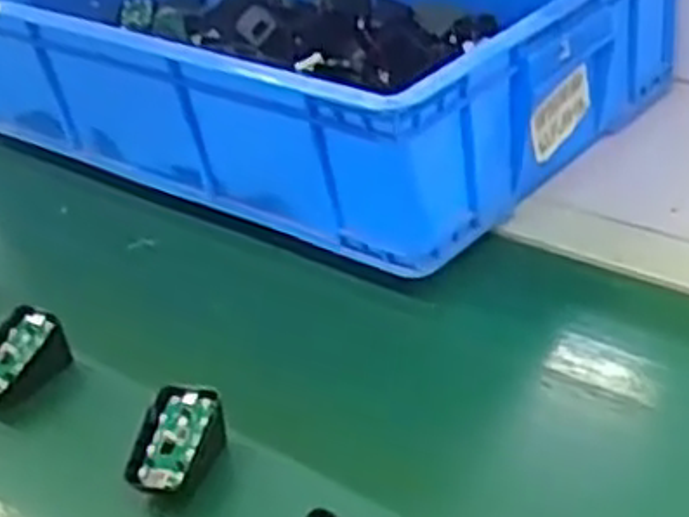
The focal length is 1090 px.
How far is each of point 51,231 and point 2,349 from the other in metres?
0.225

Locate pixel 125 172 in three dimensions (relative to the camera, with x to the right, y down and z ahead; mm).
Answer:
(-185, -72, 972)

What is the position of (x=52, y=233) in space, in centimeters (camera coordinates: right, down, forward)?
(-24.9, -2.0, 98.2)

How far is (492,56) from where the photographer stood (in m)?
0.776

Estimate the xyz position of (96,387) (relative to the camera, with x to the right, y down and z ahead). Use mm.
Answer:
(-169, 90, 771)

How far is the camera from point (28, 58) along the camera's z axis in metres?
0.993

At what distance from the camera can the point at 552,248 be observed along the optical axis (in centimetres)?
79.2

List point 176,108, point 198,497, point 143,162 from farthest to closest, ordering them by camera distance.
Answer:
point 143,162, point 176,108, point 198,497

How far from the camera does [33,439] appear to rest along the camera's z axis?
766 millimetres

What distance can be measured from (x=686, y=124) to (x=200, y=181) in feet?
1.368

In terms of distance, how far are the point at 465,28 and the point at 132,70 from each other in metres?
0.354

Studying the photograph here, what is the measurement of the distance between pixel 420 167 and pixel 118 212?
308mm

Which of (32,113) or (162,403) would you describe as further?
(32,113)

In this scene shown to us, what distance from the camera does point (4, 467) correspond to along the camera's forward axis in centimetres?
75.8

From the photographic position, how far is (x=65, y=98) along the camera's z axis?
0.999 meters

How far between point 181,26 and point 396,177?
533mm

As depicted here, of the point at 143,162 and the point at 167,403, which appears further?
the point at 143,162

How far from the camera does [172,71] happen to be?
861mm

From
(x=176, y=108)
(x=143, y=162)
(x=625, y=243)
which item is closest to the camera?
(x=625, y=243)

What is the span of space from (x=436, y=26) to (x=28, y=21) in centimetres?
41.4

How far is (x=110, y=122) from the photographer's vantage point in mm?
967

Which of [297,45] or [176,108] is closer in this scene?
[176,108]

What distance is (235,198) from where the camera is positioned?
0.912 m
